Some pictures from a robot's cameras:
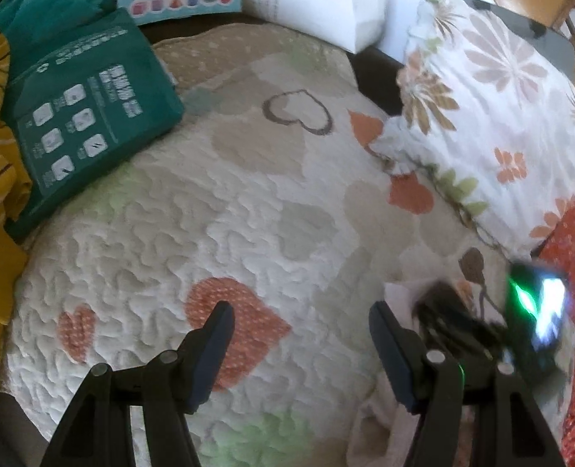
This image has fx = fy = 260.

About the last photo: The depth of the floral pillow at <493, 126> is 11.3 inches.
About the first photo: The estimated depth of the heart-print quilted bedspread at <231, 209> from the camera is 9.4 inches.
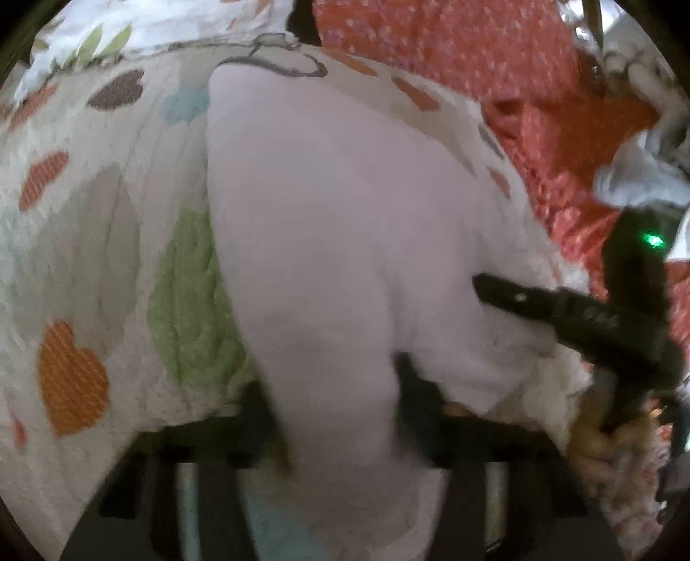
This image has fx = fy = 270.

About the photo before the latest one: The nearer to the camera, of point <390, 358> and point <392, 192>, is point <390, 358>.
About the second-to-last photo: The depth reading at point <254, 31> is 13.5 inches.
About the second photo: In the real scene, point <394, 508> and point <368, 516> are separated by 0.7 inches, point to point.
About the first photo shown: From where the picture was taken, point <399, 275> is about 10.6 inches away.
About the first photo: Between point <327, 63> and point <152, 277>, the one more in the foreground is point <152, 277>.
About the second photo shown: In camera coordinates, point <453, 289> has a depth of 7.1 inches.
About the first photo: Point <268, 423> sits 6.1 inches from the camera.
